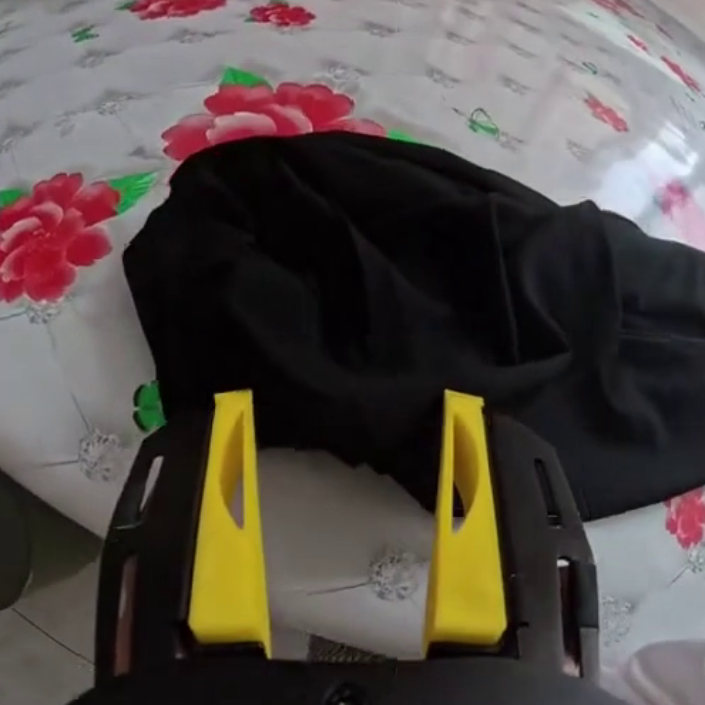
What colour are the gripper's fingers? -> Yellow
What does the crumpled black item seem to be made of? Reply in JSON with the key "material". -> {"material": "fabric"}
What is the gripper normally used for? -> Grasping and picking up objects
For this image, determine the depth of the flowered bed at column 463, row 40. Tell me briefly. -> Depth: 51.8 cm.
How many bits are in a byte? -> Eight
